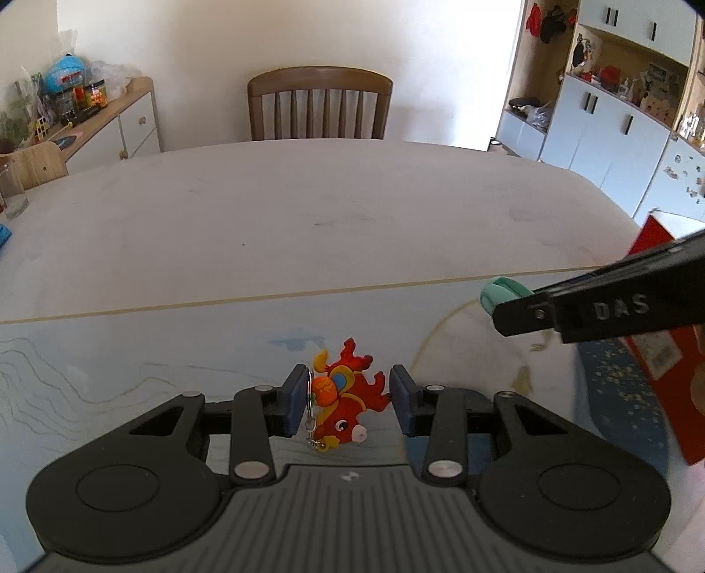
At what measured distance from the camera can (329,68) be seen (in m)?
0.813

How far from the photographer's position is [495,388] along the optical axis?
193 mm

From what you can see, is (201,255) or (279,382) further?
(201,255)

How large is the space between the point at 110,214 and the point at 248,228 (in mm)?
178

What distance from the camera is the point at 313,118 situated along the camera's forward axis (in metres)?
0.944

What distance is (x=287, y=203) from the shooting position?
1.031 ft

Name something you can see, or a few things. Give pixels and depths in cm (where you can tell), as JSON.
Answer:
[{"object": "wooden chair", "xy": [319, 79], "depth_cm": 83.3}, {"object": "sharpener", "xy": [500, 295]}, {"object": "pale blue mat", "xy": [132, 353], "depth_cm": 18.4}]

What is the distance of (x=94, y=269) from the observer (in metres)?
0.232

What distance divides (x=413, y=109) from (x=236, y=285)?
1.083m

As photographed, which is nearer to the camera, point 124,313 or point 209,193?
point 124,313

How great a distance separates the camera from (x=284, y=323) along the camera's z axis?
0.705ft

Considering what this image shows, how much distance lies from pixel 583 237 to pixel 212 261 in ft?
1.392

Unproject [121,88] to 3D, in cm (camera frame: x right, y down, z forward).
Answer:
(-66.3, -59.6, 63.9)

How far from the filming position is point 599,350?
21.9 centimetres

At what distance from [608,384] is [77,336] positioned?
0.416 metres

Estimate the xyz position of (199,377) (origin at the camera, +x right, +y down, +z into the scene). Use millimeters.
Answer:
(-91, 50, 181)

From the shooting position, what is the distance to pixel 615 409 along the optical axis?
181 mm

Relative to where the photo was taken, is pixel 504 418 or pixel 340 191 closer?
pixel 504 418
